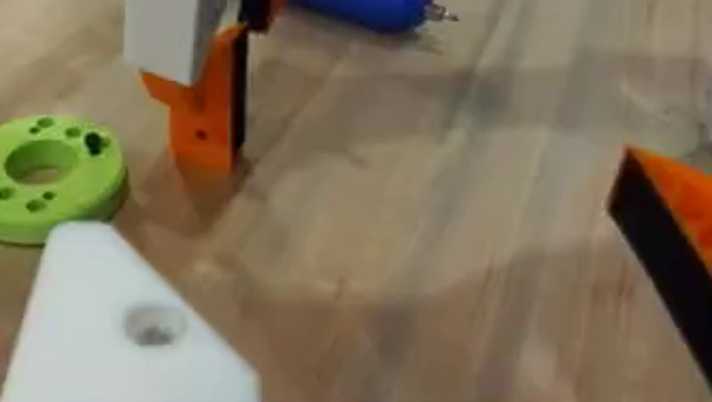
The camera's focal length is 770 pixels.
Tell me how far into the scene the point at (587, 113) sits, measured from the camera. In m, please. about 0.520 meters
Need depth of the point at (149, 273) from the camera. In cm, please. about 14.1 centimeters
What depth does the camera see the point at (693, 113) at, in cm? about 53.4 centimeters
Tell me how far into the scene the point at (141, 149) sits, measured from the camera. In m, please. about 0.439 meters
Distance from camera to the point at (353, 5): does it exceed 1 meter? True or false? false
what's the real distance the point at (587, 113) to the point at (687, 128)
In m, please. about 0.061 meters
